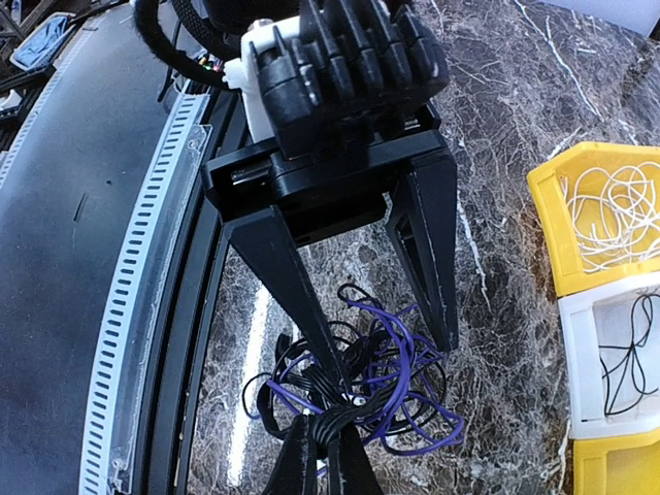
1. From where this photo was taken, how far away is pixel (x=496, y=94)?
[A] 24.8 cm
[B] 35.8 cm
[C] 51.7 cm
B
2. Quick one: pixel (x=203, y=60) or pixel (x=318, y=253), which is farther out from the camera?
[A] pixel (x=203, y=60)
[B] pixel (x=318, y=253)
A
3. Which of pixel (x=515, y=77) and pixel (x=162, y=451) is the camera farther from?
[A] pixel (x=162, y=451)
[B] pixel (x=515, y=77)
B
4. Determine whether pixel (x=169, y=132) is positioned at a distance of less than 24 cm from the camera.
[A] No
[B] Yes
A
5. Give me the direct distance from pixel (x=203, y=60) to pixel (x=318, y=253).
[A] 31.8 cm
[B] 58.6 cm
A
